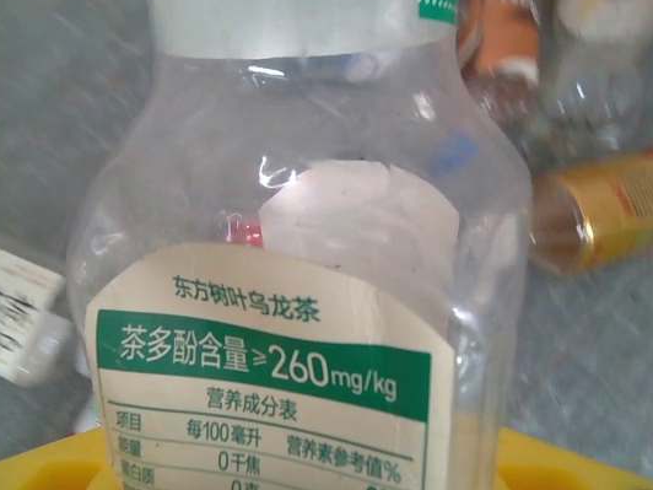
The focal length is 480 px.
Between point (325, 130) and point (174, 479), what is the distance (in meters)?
0.17

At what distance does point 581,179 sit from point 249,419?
29.6cm

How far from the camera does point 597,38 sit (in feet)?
1.11

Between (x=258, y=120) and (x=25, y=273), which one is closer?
(x=258, y=120)

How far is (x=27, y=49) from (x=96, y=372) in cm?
36.5

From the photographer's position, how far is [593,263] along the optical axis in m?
0.30

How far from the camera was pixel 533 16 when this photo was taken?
0.33 metres

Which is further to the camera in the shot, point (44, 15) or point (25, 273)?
point (44, 15)

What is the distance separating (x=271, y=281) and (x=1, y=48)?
1.255 feet

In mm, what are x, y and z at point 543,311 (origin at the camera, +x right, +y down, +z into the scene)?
(147, 45, 336)

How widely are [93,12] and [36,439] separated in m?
0.30

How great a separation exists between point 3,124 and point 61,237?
0.09m

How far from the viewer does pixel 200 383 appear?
0.06 meters

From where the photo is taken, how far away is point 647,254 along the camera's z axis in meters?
0.36

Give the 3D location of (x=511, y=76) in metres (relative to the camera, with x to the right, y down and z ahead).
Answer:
(0.115, -0.106, 0.312)

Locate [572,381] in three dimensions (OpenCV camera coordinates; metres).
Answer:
(0.161, 0.090, 0.324)

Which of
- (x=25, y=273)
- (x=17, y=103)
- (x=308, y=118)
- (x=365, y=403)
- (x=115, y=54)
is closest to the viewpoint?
(x=365, y=403)

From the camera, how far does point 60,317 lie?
0.805 feet

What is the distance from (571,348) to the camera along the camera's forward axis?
1.085 feet

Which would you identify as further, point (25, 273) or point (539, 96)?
point (539, 96)

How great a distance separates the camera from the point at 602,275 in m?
0.35

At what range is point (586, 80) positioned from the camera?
0.32 m

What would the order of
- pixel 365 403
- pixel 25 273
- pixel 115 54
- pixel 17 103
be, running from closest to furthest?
pixel 365 403 → pixel 25 273 → pixel 17 103 → pixel 115 54
